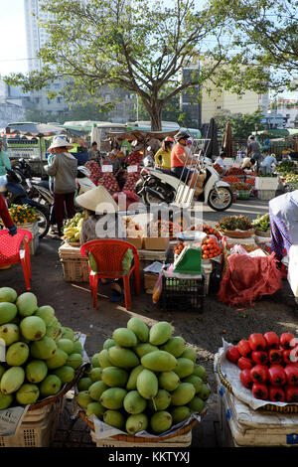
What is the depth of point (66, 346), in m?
2.303
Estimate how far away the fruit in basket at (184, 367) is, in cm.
208.4
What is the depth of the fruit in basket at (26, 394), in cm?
193.6
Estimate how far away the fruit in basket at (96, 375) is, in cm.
217.6
